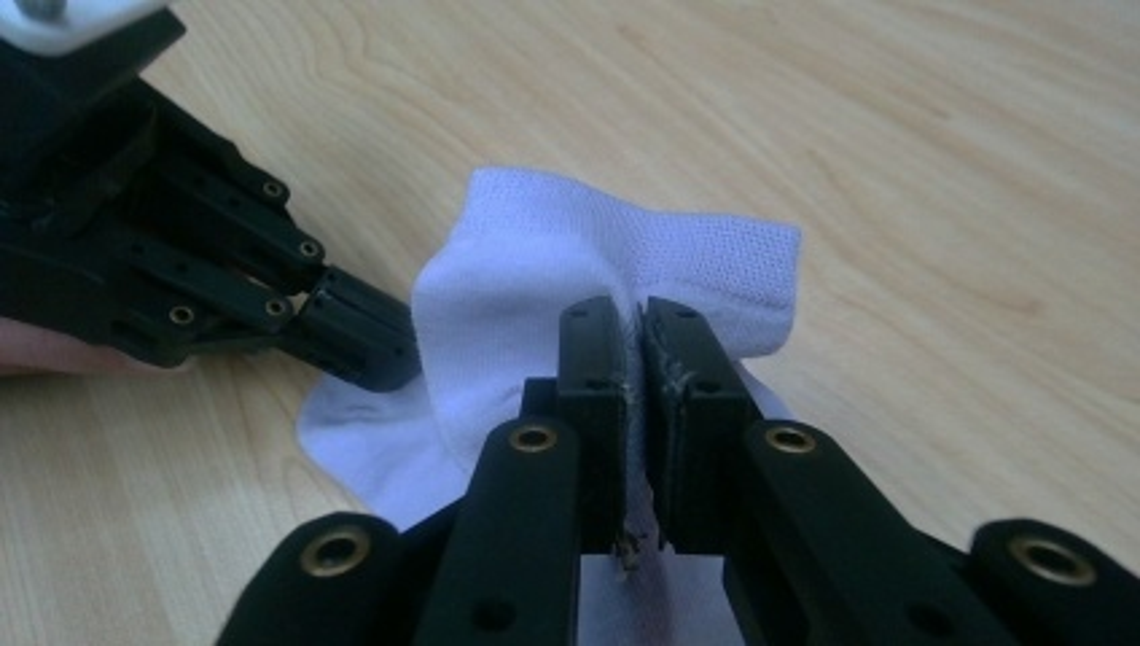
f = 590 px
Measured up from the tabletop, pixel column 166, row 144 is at 7.0 cm.
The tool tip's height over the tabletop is 7.6 cm.
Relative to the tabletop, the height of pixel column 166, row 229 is 5.6 cm.
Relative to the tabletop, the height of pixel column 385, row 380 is 1.7 cm.
